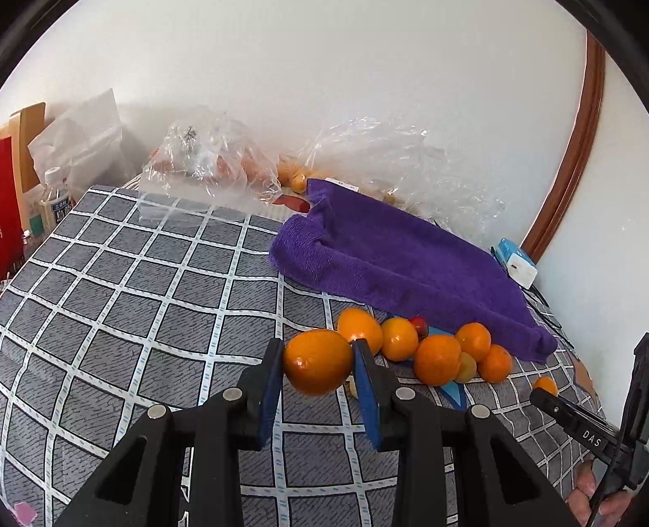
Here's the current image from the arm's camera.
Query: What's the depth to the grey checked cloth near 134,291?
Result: ~15.0 cm.
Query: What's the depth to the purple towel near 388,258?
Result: ~31.0 cm.
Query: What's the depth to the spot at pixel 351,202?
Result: ~37.1 cm.
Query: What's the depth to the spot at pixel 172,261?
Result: ~18.9 cm.
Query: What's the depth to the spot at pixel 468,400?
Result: ~17.1 cm.
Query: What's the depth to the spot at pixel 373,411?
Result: ~7.1 cm.
